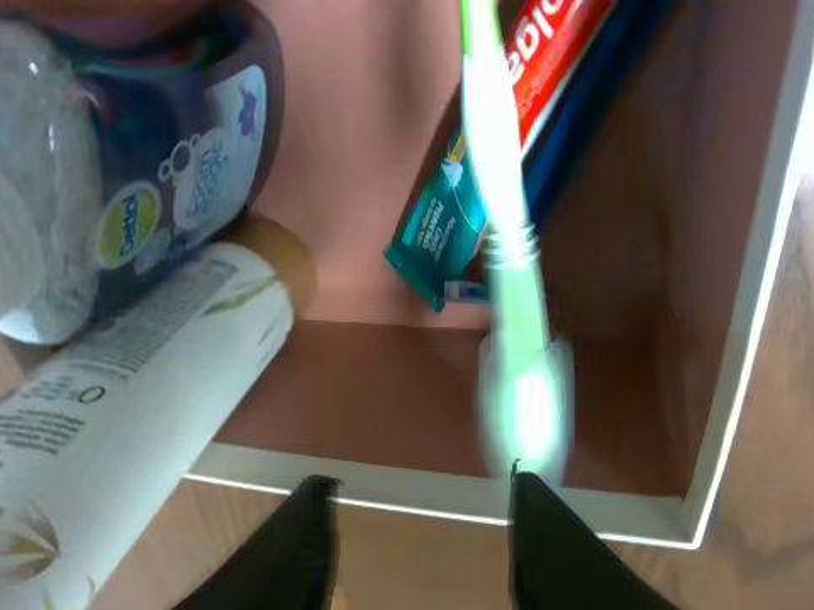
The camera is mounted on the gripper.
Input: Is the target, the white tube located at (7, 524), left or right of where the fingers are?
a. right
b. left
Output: b
